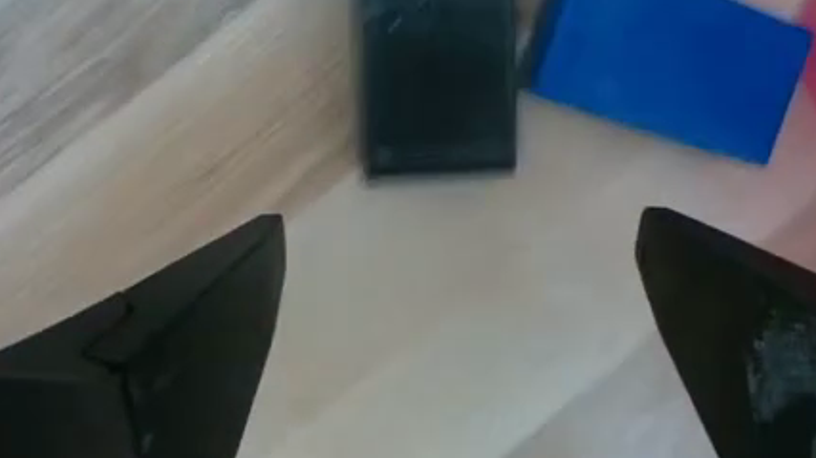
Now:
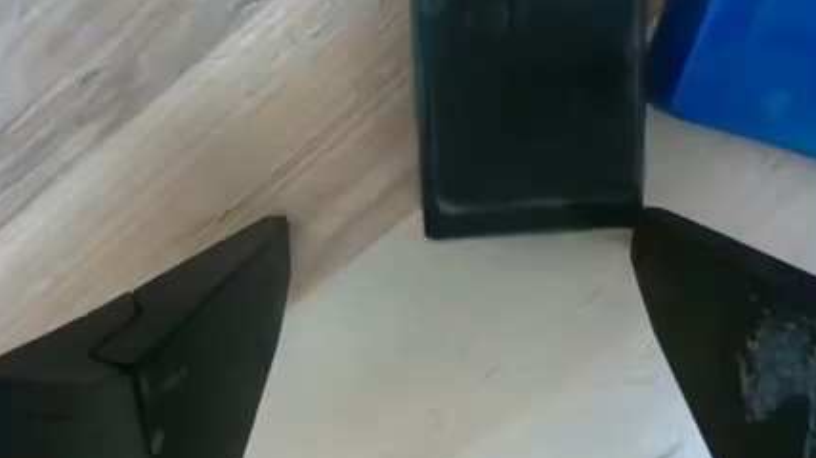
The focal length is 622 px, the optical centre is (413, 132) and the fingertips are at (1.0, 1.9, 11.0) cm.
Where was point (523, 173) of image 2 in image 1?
[435, 135]
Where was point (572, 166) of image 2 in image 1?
[469, 130]
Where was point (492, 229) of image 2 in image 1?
[414, 177]
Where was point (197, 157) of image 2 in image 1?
[188, 125]
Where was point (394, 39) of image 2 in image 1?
[338, 40]
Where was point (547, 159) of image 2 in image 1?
[452, 125]
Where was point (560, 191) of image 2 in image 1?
[463, 148]
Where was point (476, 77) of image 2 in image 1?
[401, 65]
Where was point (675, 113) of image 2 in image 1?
[540, 94]
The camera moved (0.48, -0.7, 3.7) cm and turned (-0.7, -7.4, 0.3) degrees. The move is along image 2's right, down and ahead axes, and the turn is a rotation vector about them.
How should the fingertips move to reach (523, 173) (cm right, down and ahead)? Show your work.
Match in image 1: (435, 135)
Lens distortion: small
Without the rotation = (435, 135) rotated by (0.7, 7.4, -0.3) degrees = (516, 127)
Shift in y = 127 − 173 = -46 px
Pixels from centre = 127 − 132 = -5 px
Depth = (focal length × move down − pixels from centre × move ahead) ÷ shift = (622 × (-0.7) − (-5) × 3.7) ÷ (-46) = (-435.4 − (-18.5)) ÷ (-46) = -416.9 ÷ (-46) = 9.1 cm
Right of the camera = (x − centre x) × depth ÷ focal length = (523 − 413) × 9.1 ÷ 622 = 1.6 cm
Down from the camera = (y − centre y) × depth ÷ focal length = (173 − 132) × 9.1 ÷ 622 = 0.6 cm
Offset = (right, down, depth) − fingertips = (1.6, 0.6, 9.1) − (1.0, 1.9, 11.0) = (0.6, -1.3, -1.9) cm
Between the fingers? no
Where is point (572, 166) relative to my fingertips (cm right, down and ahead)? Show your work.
Match in image 1: (469, 130)
Lens distortion: small
Without the rotation = (469, 130) rotated by (0.7, 7.4, -0.3) degrees = (551, 122)
Shift in y = 122 − 166 = -44 px
Pixels from centre = 122 − 132 = -10 px
Depth = (focal length × move down − pixels from centre × move ahead) ÷ shift = (622 × (-0.7) − (-10) × 3.7) ÷ (-44) = (-435.4 − (-37)) ÷ (-44) = -398.4 ÷ (-44) = 9.1 cm
Right of the camera = (x − centre x) × depth ÷ focal length = (572 − 413) × 9.1 ÷ 622 = 2.3 cm
Down from the camera = (y − centre y) × depth ÷ focal length = (166 − 132) × 9.1 ÷ 622 = 0.5 cm
Offset = (right, down, depth) − fingertips = (2.3, 0.5, 9.1) − (1.0, 1.9, 11.0) = (1.3, -1.4, -1.9) cm
Between the fingers? no
